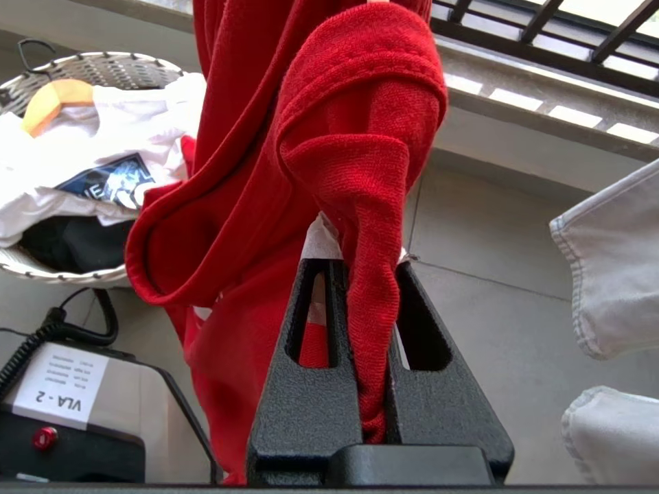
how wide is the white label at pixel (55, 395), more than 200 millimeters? no
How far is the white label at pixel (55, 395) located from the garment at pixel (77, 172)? about 307 millimeters
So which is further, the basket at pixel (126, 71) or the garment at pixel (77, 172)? the basket
